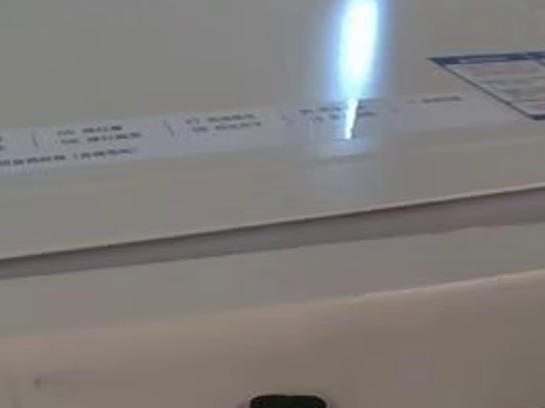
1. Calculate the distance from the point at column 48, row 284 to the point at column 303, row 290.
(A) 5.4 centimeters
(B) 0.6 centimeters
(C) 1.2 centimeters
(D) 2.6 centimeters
A
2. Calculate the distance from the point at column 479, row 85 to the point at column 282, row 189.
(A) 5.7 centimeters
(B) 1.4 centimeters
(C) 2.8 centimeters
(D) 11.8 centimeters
D
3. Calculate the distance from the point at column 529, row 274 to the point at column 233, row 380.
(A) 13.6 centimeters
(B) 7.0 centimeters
B
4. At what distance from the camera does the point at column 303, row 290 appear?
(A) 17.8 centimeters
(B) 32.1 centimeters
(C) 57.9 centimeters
A
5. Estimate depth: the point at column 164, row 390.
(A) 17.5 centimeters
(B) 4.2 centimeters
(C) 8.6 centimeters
A
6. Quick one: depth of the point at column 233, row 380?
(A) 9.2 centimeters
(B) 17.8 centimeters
B
